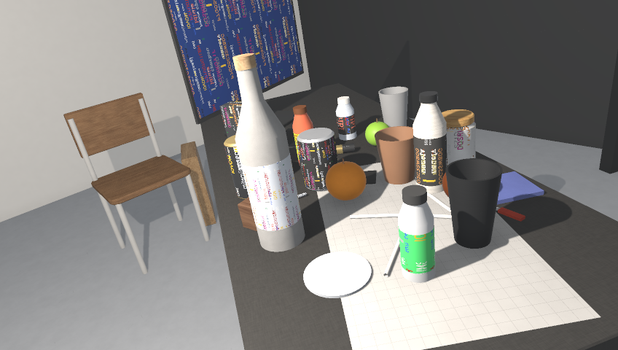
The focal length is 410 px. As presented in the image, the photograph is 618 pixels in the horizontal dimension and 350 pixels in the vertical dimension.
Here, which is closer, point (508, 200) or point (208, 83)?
point (508, 200)

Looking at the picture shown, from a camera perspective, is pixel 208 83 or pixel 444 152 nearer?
pixel 444 152

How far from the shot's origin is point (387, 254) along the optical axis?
2.005ft

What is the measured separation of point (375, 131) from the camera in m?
0.959

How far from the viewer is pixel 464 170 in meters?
0.603

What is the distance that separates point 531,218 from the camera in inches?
25.12

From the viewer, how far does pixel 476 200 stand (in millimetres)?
551

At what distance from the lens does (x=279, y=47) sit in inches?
51.33

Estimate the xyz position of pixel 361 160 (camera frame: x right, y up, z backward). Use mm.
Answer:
(119, 34, -933)

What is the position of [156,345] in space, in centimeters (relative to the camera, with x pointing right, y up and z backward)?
(-64.3, -72.0, -174.7)

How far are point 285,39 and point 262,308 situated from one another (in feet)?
3.238

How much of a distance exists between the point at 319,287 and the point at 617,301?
349mm

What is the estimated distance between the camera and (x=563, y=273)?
0.523 metres

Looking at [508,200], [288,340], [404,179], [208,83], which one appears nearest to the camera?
[288,340]

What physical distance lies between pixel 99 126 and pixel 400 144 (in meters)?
2.026

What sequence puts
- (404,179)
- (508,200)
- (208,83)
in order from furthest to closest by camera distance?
(208,83) → (404,179) → (508,200)

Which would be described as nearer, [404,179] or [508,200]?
[508,200]

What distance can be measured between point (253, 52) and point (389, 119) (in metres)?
0.463

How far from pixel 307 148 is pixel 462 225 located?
1.064 ft

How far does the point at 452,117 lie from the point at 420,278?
1.130 feet

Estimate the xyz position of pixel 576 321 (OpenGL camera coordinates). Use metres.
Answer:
(0.293, -0.161, -0.455)

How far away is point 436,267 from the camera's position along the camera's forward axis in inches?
22.38

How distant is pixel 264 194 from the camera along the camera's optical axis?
0.618 m
